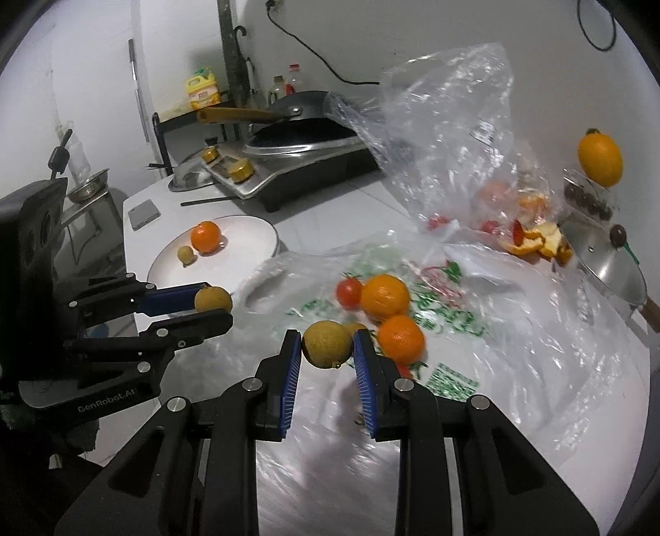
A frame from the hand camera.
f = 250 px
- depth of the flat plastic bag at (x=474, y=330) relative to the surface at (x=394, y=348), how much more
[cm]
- 2.9 cm.
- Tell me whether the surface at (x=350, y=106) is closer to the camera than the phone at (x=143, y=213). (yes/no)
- Yes.
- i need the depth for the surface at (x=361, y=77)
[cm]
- 56.8 cm.
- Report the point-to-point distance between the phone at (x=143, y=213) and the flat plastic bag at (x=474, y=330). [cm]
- 67.1 cm.
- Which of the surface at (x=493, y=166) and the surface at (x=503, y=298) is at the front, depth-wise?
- The surface at (x=503, y=298).
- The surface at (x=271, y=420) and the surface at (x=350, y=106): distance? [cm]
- 50.7 cm.
